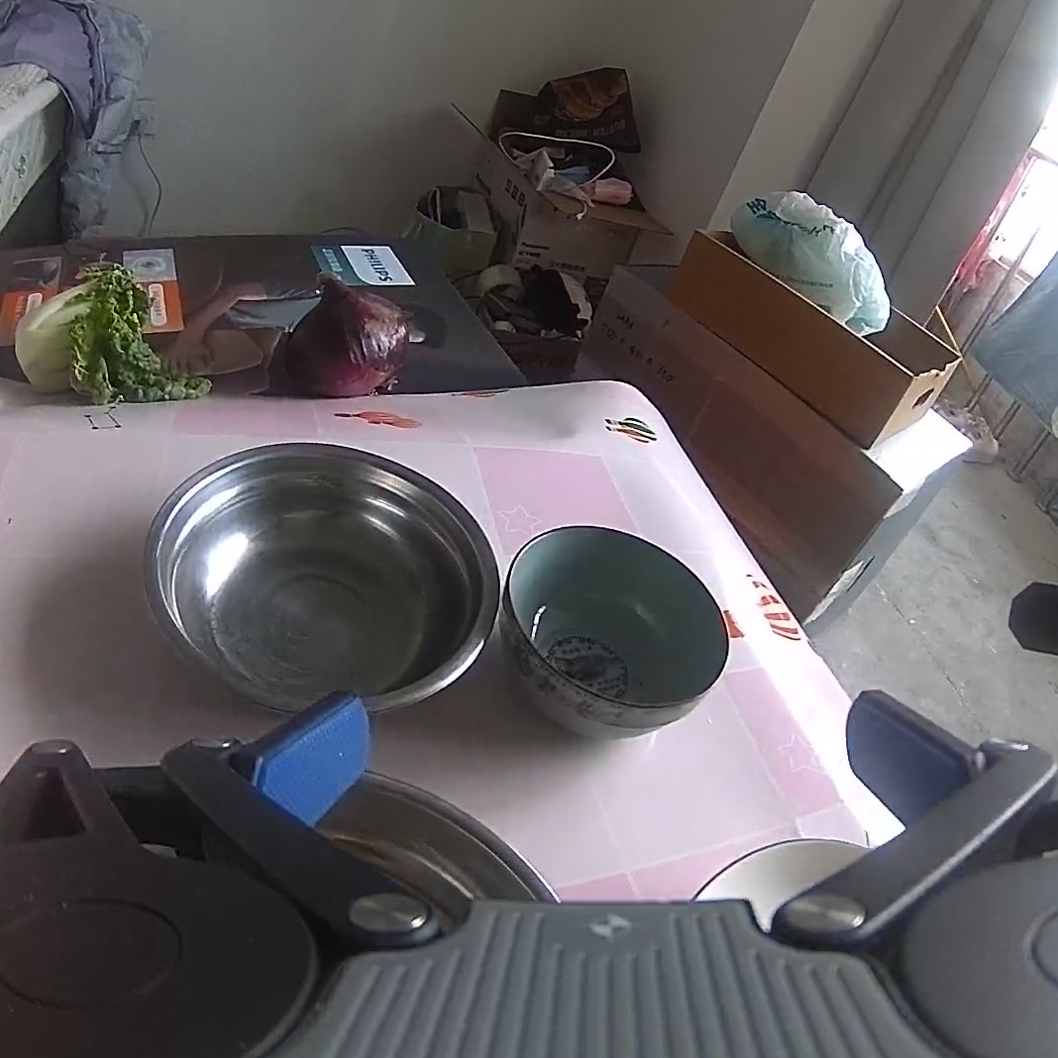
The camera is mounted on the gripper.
**Question:** I'd like to know the width of the teal ceramic bowl at x=613, y=634.
**Answer:** 10.9cm.

**Question:** Which is more close to camera, the red onion or the steel bowl at x=311, y=571?
**Answer:** The steel bowl.

**Question:** How much distance separates the camera from the teal ceramic bowl at x=613, y=634?
**Answer:** 40.0cm.

